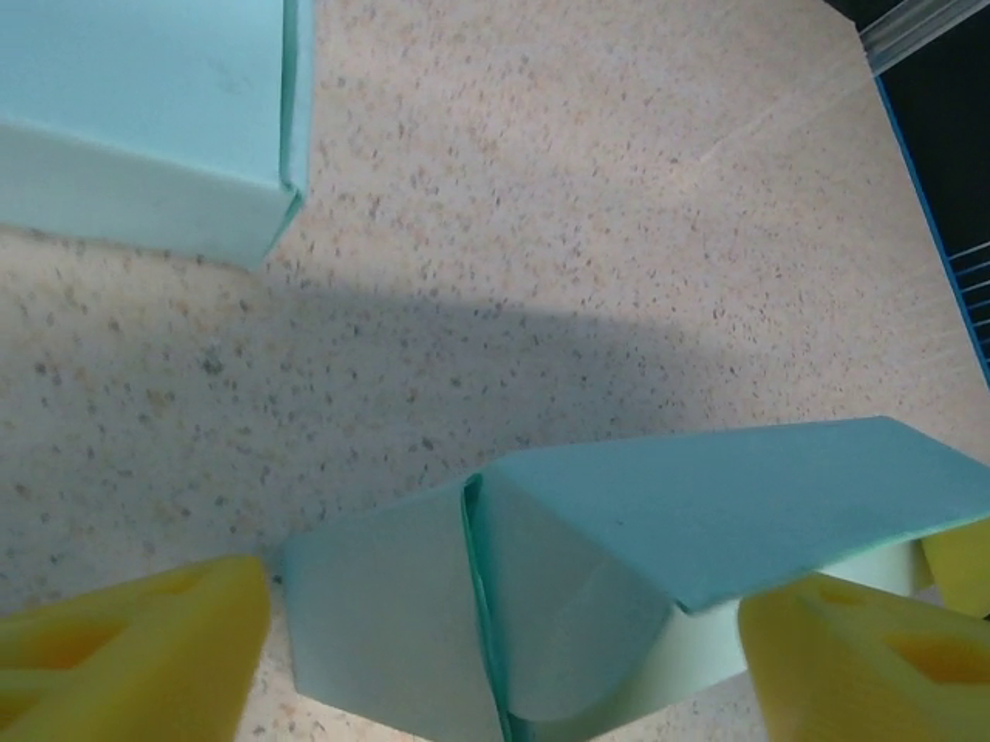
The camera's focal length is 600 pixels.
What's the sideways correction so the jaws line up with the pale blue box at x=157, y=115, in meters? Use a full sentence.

In the left-right direction, the pale blue box at x=157, y=115 is displaced from the claw by 0.084 meters to the left.

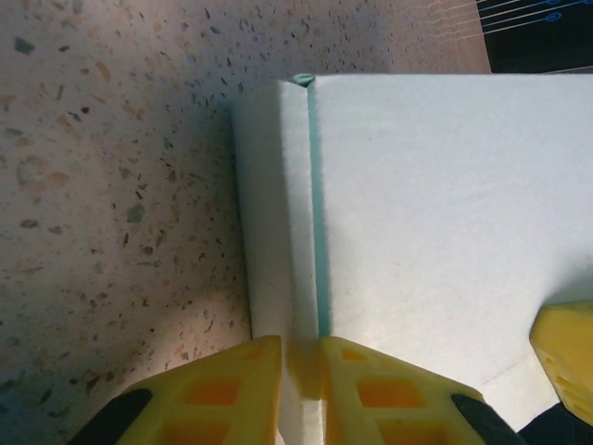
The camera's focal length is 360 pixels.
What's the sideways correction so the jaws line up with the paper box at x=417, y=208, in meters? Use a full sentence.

In the left-right direction, the paper box at x=417, y=208 is displaced from the claw by 0.032 meters to the right.

